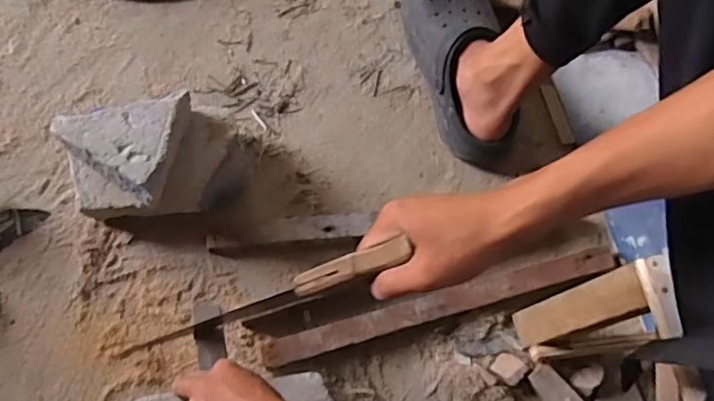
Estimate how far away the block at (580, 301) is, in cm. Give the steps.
Edge pixels: (514, 329), (642, 286)
Actual size ≈ 14.0 cm
Size in pixels = sqrt((642 - 514)^2 + (329 - 286)^2) = 135 px
Focal length ≈ 570 px
Depth = focal length * actual size / size in pixels = 570 * 14.0 / 135 = 59.1 cm
